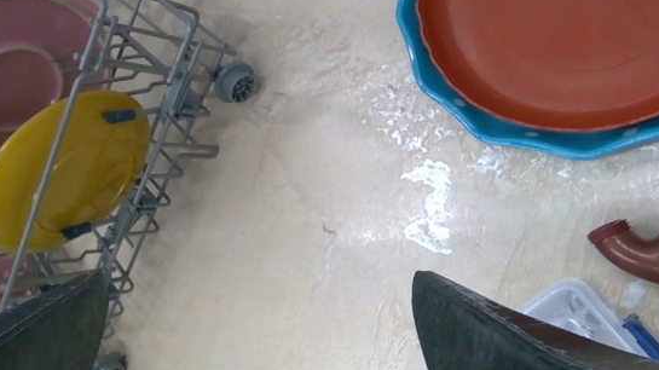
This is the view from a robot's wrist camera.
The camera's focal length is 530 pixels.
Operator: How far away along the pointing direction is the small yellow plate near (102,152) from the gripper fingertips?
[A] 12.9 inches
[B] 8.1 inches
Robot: B
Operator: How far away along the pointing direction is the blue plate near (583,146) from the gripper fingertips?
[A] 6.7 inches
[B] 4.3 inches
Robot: B
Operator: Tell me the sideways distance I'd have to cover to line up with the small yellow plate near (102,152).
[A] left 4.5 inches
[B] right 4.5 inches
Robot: A
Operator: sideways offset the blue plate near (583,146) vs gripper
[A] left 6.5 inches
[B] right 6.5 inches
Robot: B
